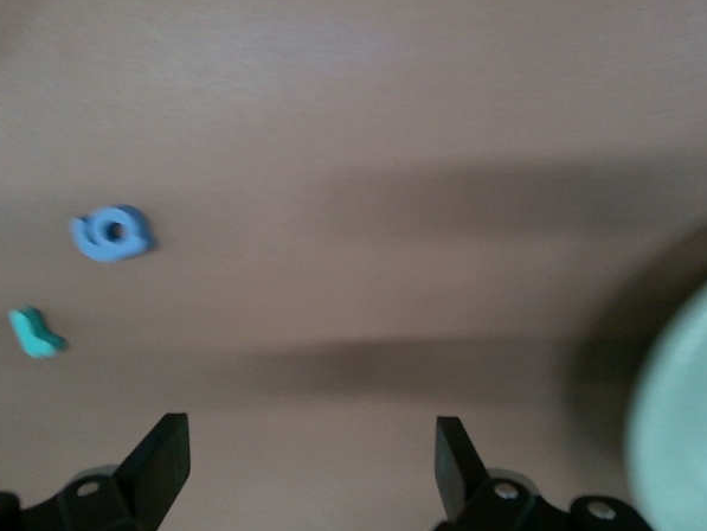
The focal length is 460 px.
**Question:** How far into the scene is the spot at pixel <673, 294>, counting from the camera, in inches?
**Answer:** 7.8 inches

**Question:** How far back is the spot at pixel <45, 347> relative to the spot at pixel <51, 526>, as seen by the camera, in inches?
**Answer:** 5.3 inches

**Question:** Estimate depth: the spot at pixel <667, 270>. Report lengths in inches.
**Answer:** 7.7 inches

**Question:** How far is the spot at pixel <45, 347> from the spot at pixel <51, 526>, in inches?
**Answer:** 6.4 inches

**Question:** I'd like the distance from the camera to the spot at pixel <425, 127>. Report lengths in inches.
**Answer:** 7.5 inches

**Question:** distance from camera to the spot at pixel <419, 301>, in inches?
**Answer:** 8.4 inches

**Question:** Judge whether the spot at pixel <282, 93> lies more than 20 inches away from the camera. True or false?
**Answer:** false

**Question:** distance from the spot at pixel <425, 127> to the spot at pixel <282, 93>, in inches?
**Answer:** 2.4 inches

